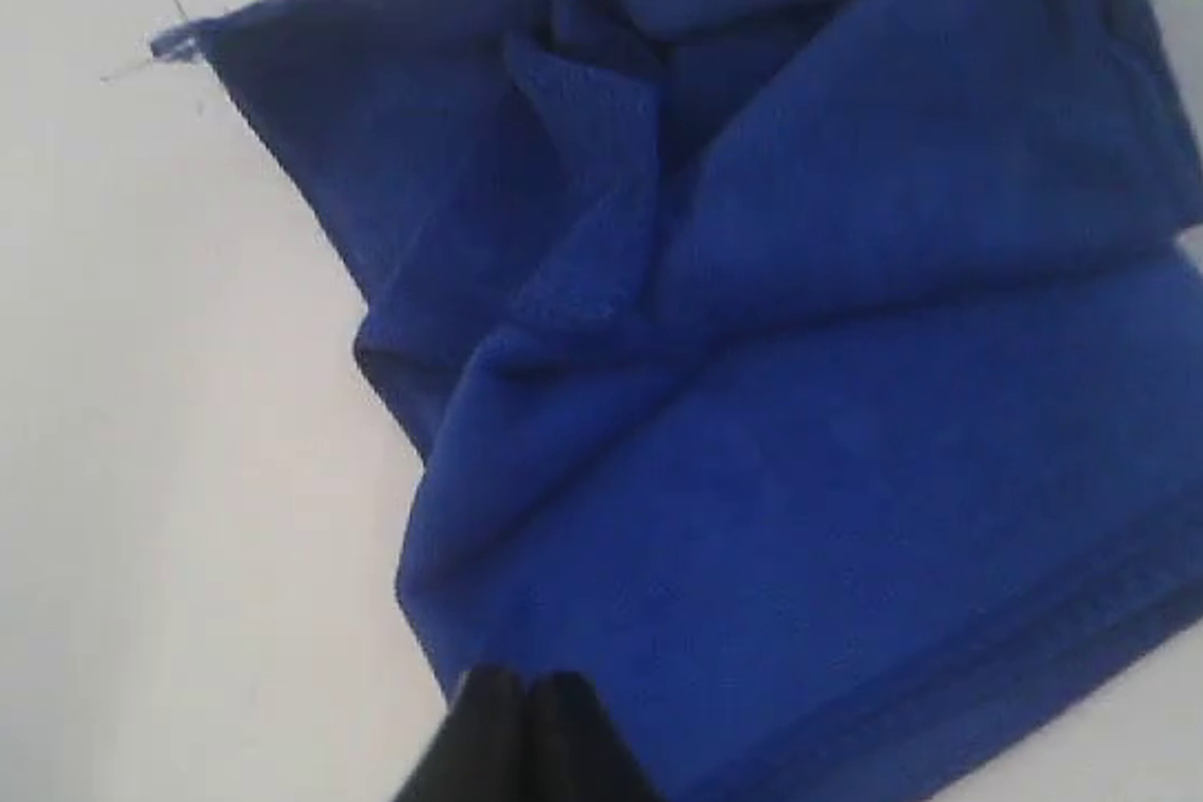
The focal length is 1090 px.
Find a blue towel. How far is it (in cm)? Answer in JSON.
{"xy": [794, 340], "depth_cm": 23.2}
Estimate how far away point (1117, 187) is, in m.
0.198
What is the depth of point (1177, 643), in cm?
20.3
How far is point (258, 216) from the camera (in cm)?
34.2
